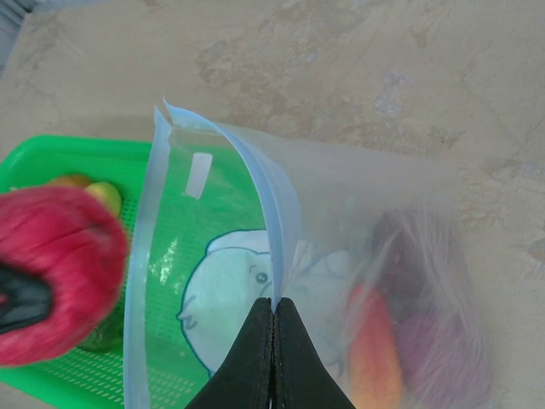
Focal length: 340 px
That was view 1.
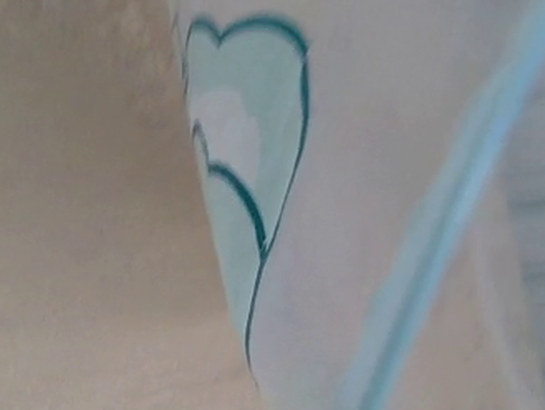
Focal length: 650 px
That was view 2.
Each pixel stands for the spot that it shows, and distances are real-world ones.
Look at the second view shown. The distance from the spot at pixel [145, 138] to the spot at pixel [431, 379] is 30.4 cm.
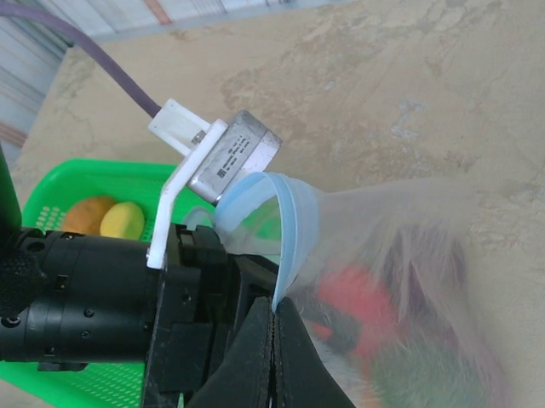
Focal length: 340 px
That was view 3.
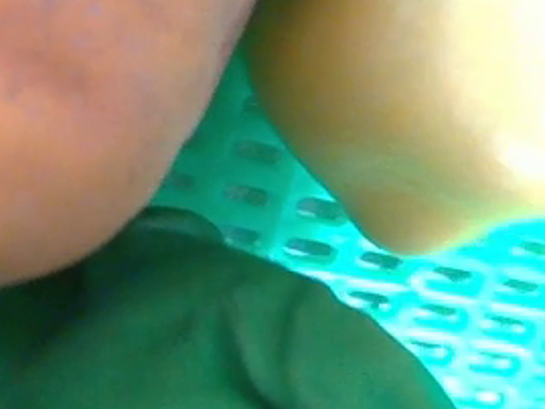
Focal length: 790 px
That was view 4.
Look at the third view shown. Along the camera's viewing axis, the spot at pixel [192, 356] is 12.5 cm out.
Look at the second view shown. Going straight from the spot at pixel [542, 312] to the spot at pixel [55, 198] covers 59.7 cm.
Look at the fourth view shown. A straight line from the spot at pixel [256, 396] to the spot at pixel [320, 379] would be 0.7 cm long.
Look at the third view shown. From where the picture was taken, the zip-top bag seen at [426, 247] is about 34.4 cm away.
